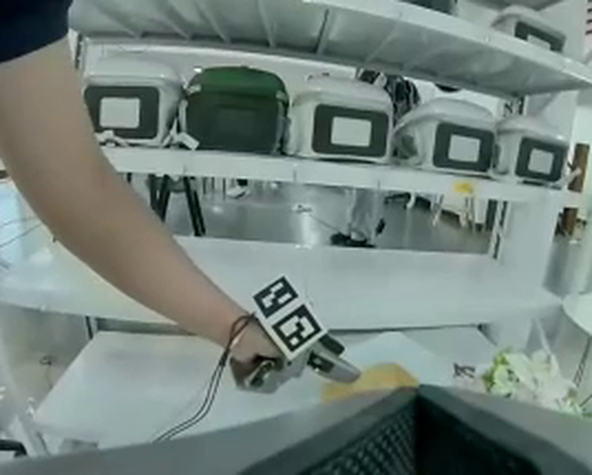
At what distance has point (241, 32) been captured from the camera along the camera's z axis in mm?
1088

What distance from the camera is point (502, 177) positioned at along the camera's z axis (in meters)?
0.894

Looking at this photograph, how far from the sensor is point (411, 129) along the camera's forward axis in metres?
0.960

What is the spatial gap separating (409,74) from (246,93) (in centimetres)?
71.4

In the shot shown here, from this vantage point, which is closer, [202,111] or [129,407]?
[129,407]

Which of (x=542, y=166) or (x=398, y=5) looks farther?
(x=542, y=166)

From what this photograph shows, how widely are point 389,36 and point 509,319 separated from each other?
969 millimetres

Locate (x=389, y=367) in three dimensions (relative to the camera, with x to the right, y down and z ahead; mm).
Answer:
(147, 223, 530)

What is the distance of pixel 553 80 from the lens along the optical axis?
2.690 feet

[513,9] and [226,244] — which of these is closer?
[513,9]

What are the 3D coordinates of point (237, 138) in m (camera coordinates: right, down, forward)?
(-0.171, -0.274, 0.954)

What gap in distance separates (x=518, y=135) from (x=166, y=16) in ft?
3.942

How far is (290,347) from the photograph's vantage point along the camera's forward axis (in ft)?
1.424

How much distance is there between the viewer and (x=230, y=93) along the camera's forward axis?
91.4cm

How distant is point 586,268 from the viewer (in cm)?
86.4

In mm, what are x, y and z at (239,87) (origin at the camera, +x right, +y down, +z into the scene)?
(-171, -408, 913)

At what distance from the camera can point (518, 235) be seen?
1328 millimetres

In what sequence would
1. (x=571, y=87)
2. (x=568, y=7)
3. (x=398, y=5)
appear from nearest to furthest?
(x=398, y=5) < (x=571, y=87) < (x=568, y=7)

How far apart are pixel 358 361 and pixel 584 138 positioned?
5.138m

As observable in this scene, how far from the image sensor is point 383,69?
1233mm

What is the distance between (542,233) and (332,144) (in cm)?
113.3

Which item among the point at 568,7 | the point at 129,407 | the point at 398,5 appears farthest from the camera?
the point at 568,7

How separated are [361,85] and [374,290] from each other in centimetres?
63.6
